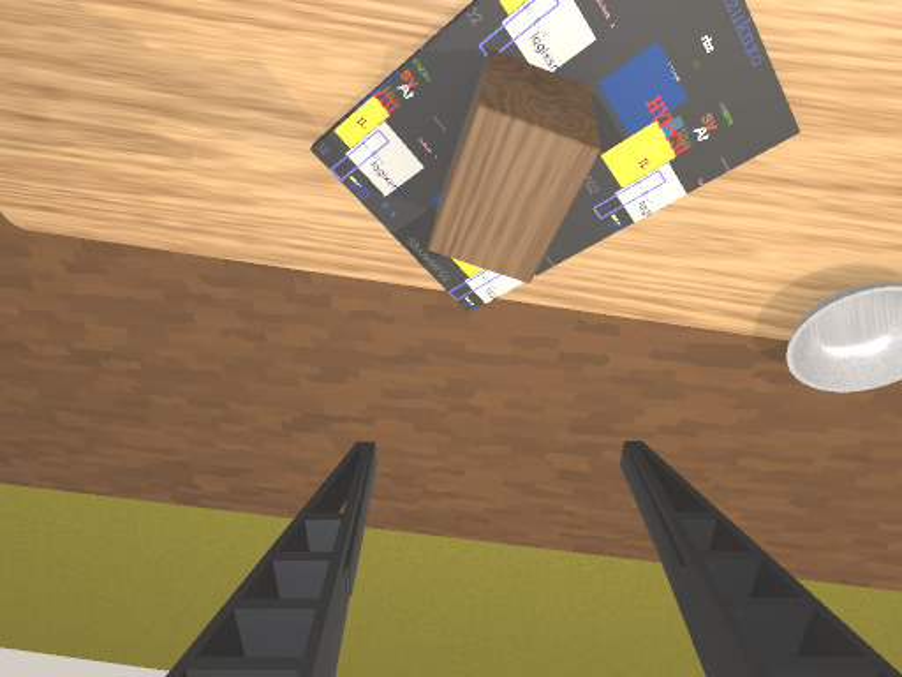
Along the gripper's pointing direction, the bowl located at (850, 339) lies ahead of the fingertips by 20cm.
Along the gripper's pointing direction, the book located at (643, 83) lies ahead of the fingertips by 16cm.
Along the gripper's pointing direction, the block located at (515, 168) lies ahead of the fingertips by 11cm.
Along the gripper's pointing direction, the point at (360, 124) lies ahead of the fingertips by 19cm.
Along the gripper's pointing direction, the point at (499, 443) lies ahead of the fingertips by 27cm.
